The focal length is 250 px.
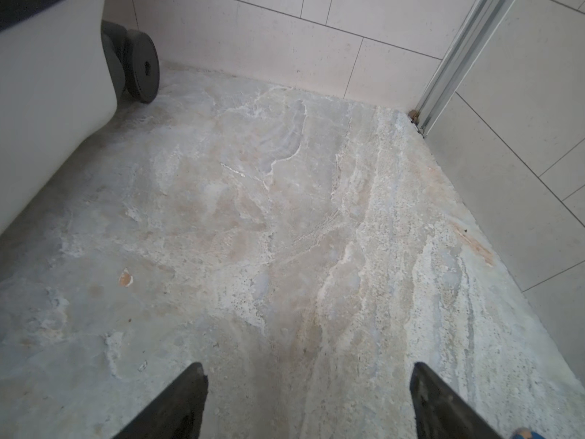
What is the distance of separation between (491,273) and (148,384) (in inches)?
11.73

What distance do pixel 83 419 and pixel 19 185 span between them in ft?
0.40

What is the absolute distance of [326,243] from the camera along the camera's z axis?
21.5cm

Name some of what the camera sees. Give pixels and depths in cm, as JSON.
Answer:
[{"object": "wheel", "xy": [144, 72], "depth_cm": 26.3}, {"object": "white shell", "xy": [126, 279], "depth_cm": 16.2}]

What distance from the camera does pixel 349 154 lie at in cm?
31.1

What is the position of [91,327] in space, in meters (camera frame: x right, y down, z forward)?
(-0.114, 0.058, 0.141)

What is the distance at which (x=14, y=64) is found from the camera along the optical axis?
0.13 m

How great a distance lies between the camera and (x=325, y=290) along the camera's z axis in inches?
7.35

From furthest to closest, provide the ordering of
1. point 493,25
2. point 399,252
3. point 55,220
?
point 493,25, point 399,252, point 55,220

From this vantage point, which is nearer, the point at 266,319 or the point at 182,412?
the point at 182,412

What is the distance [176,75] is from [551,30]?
453 millimetres

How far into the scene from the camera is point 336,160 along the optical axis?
0.30 m

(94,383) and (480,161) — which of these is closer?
(94,383)

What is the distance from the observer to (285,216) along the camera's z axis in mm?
225

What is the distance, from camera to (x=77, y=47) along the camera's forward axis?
0.546 ft

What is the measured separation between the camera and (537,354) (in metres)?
0.19

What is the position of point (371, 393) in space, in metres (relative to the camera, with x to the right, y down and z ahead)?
(0.050, 0.103, 0.148)

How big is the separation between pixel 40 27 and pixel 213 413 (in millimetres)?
209
